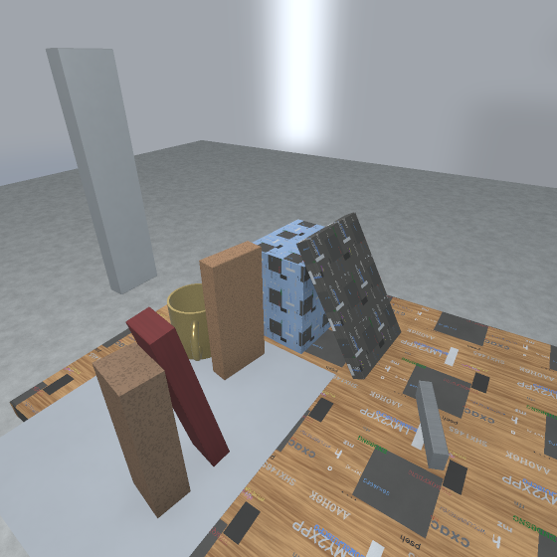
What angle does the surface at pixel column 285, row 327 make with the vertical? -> 0 degrees.
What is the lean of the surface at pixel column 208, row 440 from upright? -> 0 degrees.
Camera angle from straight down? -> 60 degrees.
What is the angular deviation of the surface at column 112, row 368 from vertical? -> 90 degrees.
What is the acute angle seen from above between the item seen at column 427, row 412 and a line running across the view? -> 80 degrees.
